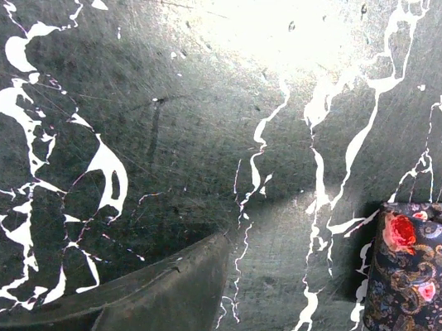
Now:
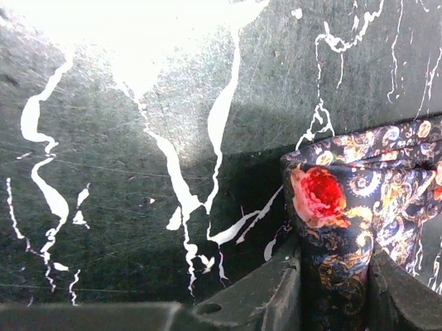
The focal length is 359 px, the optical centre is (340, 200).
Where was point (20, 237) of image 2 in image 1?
[234, 192]
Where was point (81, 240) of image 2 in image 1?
[260, 203]
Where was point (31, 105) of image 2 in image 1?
[262, 123]
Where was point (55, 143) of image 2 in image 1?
[265, 145]
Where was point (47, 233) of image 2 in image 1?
[246, 194]
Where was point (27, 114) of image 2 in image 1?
[259, 127]
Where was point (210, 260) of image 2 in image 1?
[324, 242]
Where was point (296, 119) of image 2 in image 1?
[406, 159]
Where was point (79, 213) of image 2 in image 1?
[264, 187]
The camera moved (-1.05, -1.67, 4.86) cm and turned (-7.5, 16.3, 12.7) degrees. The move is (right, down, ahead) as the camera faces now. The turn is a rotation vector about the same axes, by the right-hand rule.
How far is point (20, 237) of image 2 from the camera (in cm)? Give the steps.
Same point in image 1: (234, 192)
Lens distortion: too large to triangulate
Estimated depth ≈ 8.7 cm
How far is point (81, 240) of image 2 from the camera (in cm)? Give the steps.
Same point in image 1: (260, 203)
Lens distortion: small
Without the rotation = (260, 203) rotated by (7.5, -16.3, -12.7) degrees = (140, 185)
Disparity in x = 140 - 81 = 59 px
Pixels from centre = 140 - 340 = -200 px
Depth = (focal length · move right - pixels from centre · move ahead) / disparity = (359 · (-1.05) - (-200) · 4.86) / 59 = (-376.95 - (-972)) / 59 = 595.05 / 59 = 10.1 cm
